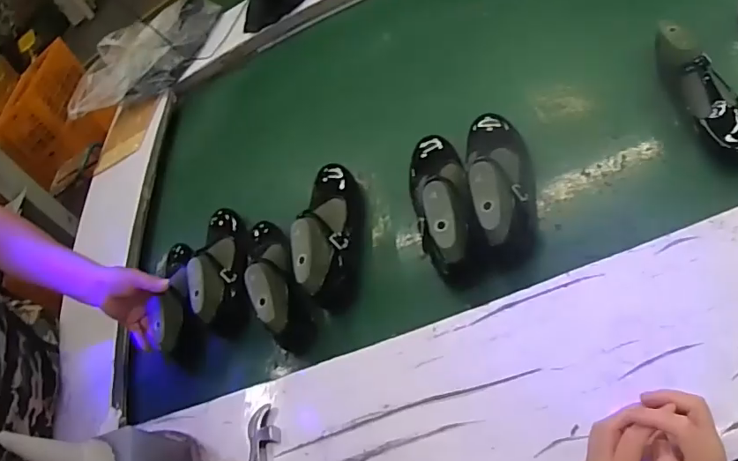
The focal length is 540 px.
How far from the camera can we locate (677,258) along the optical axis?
1.579 feet

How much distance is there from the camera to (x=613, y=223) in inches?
23.74

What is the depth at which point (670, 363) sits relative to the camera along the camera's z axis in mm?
437

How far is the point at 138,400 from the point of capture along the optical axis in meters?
0.829

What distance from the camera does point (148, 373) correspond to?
32.69 inches

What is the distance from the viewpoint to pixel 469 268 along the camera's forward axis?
2.180 feet

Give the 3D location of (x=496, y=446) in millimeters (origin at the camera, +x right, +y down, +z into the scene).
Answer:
(111, 208, 482)

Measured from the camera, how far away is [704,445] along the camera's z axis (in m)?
0.333

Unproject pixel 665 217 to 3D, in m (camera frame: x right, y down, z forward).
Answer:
(0.345, -0.016, 0.566)

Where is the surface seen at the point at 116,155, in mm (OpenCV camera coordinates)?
(-682, -183, 1297)

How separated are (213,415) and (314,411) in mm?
180

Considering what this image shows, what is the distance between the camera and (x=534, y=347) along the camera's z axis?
20.23 inches

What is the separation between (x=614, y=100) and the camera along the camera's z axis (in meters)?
0.688
